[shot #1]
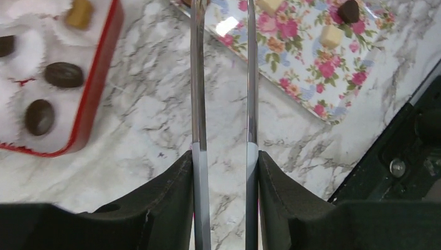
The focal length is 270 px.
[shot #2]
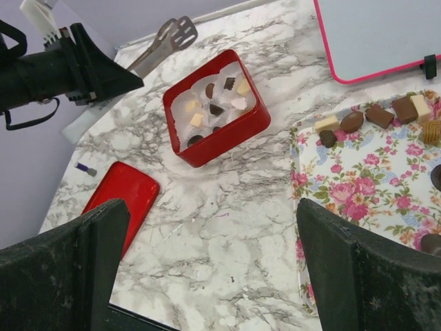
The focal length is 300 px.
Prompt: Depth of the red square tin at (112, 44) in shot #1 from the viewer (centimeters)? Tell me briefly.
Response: Looks like 30.1 centimetres.

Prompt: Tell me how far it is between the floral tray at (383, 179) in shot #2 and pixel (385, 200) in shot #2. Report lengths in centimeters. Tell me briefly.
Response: Roughly 3.0 centimetres in a straight line.

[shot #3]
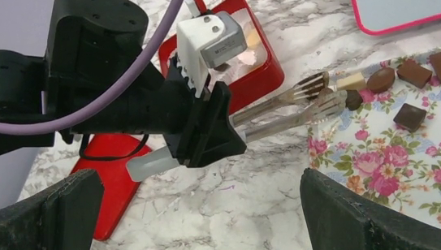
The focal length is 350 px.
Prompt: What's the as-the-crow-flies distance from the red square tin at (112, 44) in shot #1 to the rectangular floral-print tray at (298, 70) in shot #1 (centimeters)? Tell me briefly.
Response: About 23.5 centimetres, straight-line.

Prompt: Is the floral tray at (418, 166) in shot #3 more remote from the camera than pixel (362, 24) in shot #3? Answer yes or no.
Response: no

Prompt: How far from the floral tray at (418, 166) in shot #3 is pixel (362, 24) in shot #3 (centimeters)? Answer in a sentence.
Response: I'd say 20.3 centimetres.

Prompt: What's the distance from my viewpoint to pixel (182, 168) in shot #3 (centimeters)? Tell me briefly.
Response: Depth: 57.8 centimetres.

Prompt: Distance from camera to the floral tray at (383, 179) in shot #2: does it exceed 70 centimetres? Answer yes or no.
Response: no

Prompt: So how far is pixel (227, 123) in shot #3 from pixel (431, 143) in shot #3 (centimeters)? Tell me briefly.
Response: 23.7 centimetres or so.

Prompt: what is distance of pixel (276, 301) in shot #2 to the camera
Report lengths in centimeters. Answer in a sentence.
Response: Pixel (276, 301) in shot #2 sits about 41.1 centimetres away.

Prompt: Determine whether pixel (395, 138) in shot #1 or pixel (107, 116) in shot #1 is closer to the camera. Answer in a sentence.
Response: The nearer one is pixel (107, 116) in shot #1.

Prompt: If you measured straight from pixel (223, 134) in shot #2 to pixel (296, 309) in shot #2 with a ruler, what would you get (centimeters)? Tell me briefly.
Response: About 29.6 centimetres, straight-line.

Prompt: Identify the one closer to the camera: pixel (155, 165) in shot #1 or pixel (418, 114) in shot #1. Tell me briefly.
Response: Going with pixel (155, 165) in shot #1.

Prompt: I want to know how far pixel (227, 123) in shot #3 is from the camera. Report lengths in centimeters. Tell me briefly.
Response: Estimated at 37.0 centimetres.

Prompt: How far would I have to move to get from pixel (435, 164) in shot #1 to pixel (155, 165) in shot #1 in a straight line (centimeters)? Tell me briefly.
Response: Best guess: 43.8 centimetres.

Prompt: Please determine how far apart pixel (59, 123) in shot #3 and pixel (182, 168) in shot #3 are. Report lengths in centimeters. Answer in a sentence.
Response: They're about 32.5 centimetres apart.

